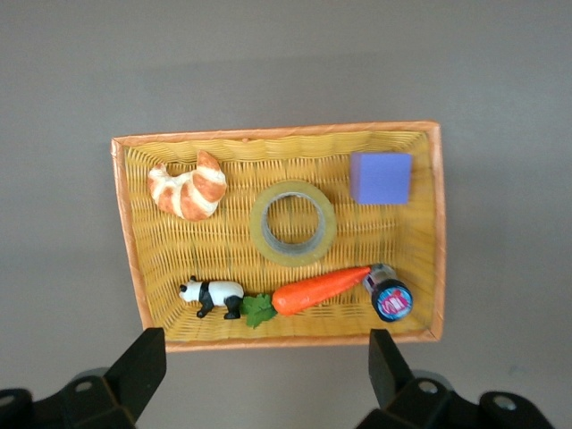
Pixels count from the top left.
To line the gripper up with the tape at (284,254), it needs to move 0.4cm right.
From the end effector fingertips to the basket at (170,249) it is 36.5cm.
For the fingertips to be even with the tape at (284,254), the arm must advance 28.4cm.
